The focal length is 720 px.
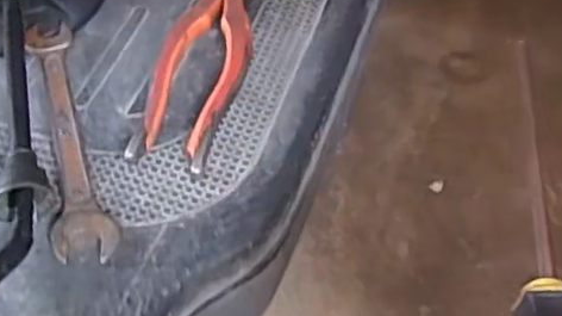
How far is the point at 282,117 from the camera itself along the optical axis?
1.173ft

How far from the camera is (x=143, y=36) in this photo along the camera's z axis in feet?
1.267

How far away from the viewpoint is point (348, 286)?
636mm

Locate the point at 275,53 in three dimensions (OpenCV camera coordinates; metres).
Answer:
(-0.003, -0.057, 0.391)

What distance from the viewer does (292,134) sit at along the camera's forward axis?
0.353 meters

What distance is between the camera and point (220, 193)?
0.330 m

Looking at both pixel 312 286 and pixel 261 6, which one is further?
pixel 312 286

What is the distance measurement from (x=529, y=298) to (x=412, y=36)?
622 millimetres

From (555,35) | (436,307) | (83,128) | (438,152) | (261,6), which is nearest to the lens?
(83,128)

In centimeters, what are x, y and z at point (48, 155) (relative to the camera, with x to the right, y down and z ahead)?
(-11.0, -0.1, 33.2)

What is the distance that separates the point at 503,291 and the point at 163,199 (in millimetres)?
407

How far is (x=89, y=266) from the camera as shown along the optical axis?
298mm

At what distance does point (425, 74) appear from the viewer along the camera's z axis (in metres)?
0.770

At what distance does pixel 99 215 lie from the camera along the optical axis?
309 millimetres

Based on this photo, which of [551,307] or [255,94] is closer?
[551,307]

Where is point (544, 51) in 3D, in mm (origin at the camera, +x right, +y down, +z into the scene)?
(285, -116, 820)

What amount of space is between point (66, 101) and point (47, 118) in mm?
15

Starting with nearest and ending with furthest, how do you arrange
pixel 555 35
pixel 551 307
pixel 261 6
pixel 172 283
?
pixel 551 307, pixel 172 283, pixel 261 6, pixel 555 35

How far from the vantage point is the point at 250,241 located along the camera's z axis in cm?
32.0

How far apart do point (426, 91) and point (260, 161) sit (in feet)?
1.506

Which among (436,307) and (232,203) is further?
(436,307)

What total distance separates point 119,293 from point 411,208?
0.428 metres

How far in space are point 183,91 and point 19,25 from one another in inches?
3.63
